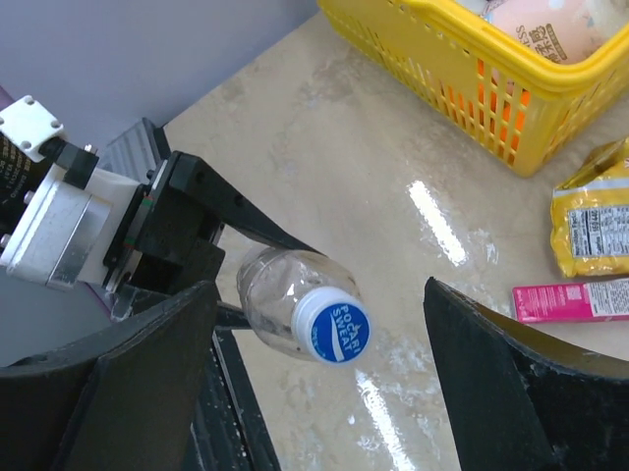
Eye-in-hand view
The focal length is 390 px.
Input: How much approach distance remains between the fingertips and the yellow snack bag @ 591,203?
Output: Still 192 millimeters.
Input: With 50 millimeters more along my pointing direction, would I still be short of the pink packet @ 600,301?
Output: yes
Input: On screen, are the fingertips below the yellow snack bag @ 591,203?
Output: Yes.
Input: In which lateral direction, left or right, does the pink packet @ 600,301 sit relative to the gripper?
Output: Pretty sure it's right.
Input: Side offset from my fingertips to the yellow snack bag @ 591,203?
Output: About 270 millimeters right.
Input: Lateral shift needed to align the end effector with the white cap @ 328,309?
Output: Close to 4 millimeters right.
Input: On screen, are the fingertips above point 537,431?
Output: Yes.
